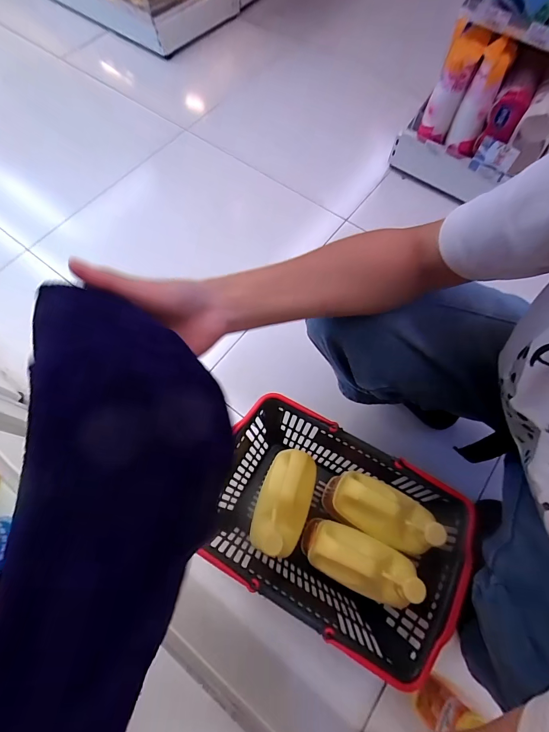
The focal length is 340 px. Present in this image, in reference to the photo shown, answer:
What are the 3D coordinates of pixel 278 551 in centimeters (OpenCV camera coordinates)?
(0.5, 24.0, 44.4)

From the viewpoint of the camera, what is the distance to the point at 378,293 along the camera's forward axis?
0.335m

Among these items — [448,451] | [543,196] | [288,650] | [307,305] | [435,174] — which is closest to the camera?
[543,196]

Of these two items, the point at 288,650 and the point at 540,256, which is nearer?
the point at 540,256

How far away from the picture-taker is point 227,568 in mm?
461

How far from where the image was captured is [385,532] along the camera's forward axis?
479 millimetres

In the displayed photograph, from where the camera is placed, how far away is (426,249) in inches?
13.02

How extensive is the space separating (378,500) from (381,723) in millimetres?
401

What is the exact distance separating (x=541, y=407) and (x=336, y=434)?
11.27 inches

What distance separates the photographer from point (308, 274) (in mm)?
325

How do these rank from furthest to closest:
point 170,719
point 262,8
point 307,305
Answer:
point 262,8, point 170,719, point 307,305

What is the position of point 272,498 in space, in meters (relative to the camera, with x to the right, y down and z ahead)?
(-0.002, 0.183, 0.473)

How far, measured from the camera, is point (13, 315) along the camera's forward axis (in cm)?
83.7

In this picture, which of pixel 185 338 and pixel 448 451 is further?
pixel 448 451

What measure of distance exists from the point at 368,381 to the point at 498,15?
86.7 centimetres

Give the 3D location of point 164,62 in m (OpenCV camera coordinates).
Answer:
(-0.405, -1.119, 1.259)

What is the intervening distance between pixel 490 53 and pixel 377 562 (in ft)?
3.398

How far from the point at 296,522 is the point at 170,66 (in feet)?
5.281

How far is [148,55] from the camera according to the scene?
1252 mm

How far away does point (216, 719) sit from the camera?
1.235 feet

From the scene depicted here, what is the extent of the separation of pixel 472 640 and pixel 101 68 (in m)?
2.067

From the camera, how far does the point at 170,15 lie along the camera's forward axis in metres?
1.139

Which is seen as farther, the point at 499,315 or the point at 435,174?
the point at 435,174
